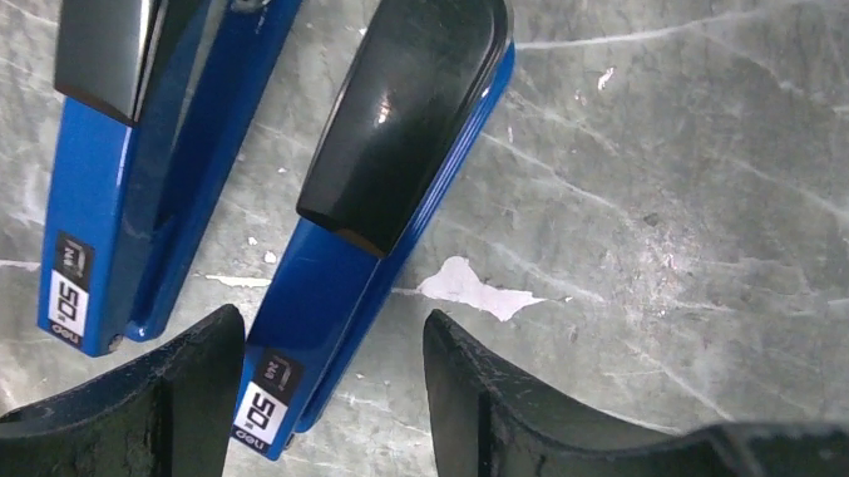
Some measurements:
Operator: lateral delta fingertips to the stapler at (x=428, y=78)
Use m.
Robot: Close to 0.021 m right.
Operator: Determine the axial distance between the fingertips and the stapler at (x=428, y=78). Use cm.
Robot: 1.7 cm ahead.
